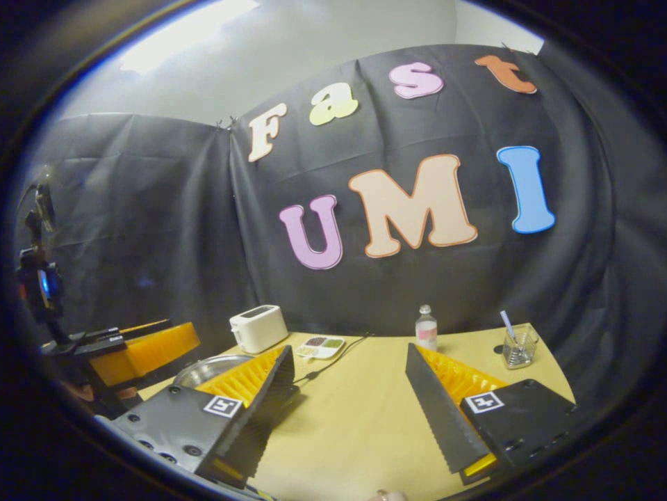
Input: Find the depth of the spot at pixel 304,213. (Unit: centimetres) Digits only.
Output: 83.7
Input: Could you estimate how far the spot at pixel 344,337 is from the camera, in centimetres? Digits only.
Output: 78.2
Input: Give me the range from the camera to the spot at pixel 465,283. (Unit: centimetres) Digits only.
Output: 60.4
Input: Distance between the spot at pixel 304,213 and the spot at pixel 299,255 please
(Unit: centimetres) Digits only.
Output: 18.6
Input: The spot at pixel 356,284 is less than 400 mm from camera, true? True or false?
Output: False.
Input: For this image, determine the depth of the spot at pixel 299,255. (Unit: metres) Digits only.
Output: 0.883
